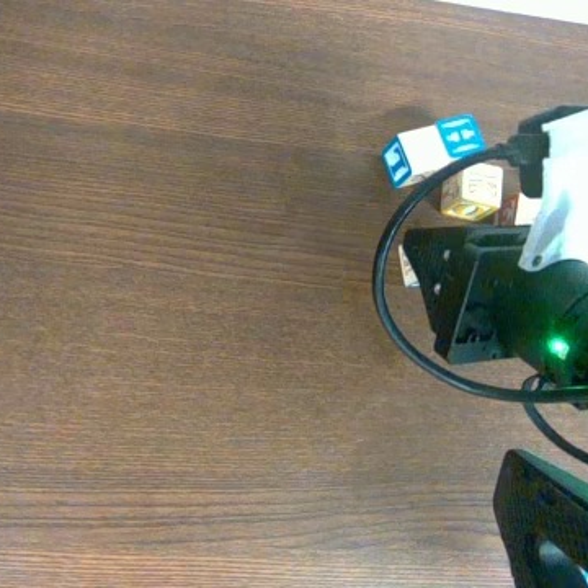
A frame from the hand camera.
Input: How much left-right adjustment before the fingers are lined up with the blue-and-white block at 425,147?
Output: right: 13.0 centimeters
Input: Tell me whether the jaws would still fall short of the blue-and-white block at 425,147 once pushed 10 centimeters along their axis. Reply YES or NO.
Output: YES
